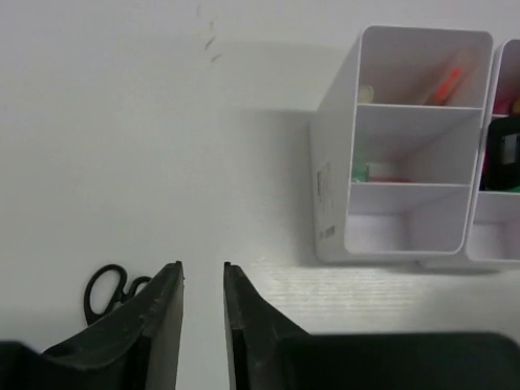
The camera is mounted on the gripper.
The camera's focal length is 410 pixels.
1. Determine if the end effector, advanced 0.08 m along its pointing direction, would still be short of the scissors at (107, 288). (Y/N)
Y
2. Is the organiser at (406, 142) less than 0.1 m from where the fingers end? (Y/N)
N
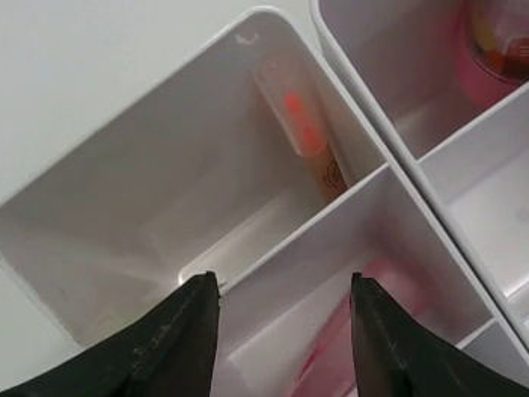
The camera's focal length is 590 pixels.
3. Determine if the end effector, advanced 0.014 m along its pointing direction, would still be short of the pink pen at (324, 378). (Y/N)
Y
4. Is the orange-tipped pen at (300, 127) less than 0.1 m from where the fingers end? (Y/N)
Y
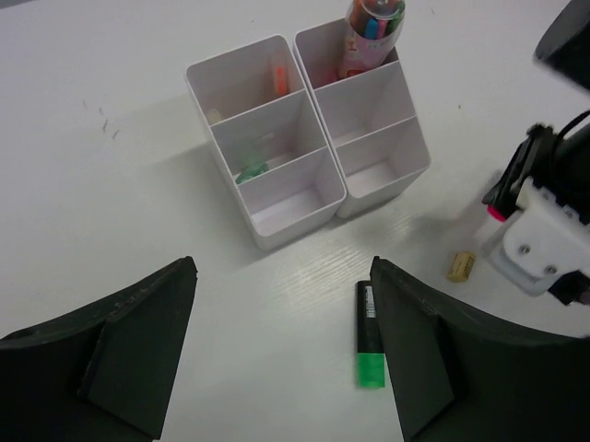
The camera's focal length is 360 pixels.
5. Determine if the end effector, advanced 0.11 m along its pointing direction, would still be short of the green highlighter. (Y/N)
N
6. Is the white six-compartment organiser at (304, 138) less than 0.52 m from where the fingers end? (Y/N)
Y
